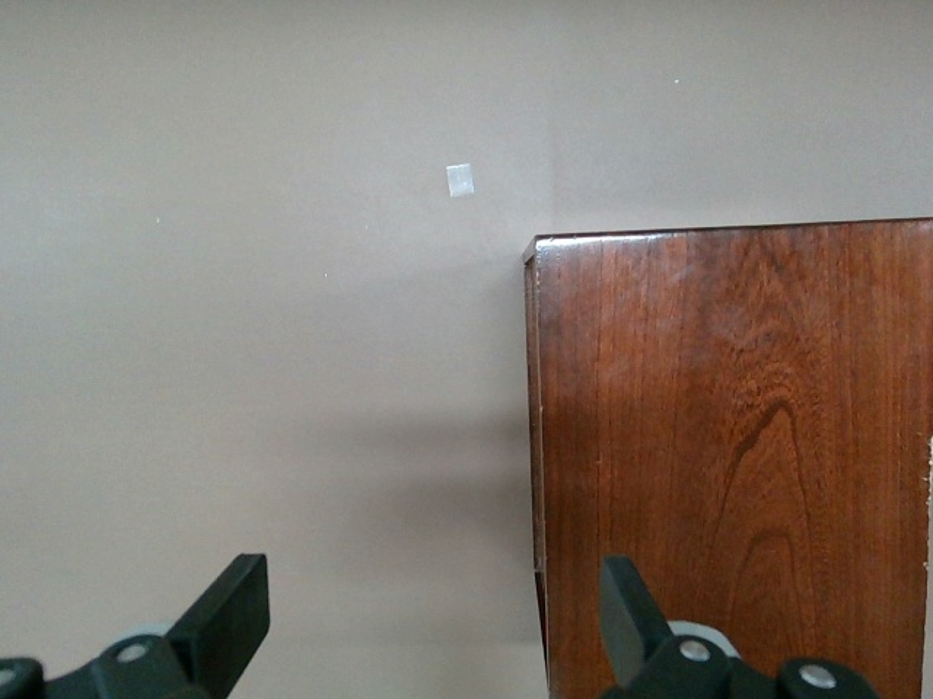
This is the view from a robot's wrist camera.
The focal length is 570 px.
### is the dark wooden box located at (729, 439) more right than the gripper fingers
Yep.

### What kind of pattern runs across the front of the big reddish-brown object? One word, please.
Woodgrain

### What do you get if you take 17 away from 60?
It's 43

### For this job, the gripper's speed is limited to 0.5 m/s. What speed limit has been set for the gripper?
The gripper's speed limit is 0.5 m/s.

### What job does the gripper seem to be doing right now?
No clear task can be seen, as the gripper is open and holding nothing near a wooden piece.

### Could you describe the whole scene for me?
A glossy reddish-brown wooden piece with a squared corner stands on the right against a plain greyish-beige surface. A small pale square patch sits on that surface above and to the left of it. Two black gripper fingers reach in from the bottom edge, and there are soft shadows to the left of the wood.

